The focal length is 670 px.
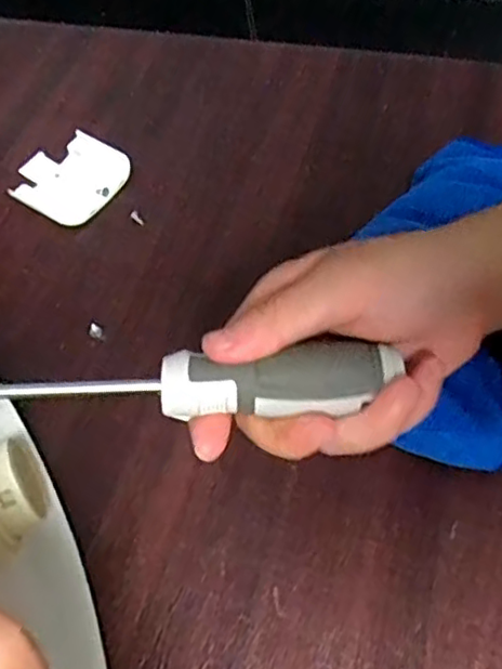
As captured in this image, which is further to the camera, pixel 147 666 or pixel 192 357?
pixel 147 666

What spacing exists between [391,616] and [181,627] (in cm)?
9.8

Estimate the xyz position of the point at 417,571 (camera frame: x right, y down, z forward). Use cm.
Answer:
(8.1, 11.1, 34.1)

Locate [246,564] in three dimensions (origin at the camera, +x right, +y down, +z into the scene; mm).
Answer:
(-1, 110, 356)

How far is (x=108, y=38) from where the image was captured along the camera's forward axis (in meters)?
0.605

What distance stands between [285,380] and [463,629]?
6.58 inches

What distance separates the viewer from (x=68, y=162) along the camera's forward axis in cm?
51.4

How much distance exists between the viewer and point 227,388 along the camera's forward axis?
9.60 inches

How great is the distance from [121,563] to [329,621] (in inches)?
4.19

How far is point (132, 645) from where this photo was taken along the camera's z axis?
0.345m

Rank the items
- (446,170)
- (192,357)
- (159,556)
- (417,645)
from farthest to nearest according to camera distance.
(446,170), (159,556), (417,645), (192,357)

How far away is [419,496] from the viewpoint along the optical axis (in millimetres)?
356

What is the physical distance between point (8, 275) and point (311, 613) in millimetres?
296

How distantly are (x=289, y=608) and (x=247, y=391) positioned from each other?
14.8 centimetres

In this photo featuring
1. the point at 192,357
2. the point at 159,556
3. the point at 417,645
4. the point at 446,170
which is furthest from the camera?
the point at 446,170

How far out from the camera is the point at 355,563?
347 mm

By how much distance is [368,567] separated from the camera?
1.132 ft

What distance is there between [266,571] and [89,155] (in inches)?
12.74

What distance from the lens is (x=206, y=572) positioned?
0.357 m

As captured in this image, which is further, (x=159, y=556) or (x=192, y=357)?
(x=159, y=556)

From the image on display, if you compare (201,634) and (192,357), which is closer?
(192,357)

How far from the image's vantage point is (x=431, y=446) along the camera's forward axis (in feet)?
1.150

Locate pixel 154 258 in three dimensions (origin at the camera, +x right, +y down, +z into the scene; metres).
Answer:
(-0.065, -0.053, 0.459)
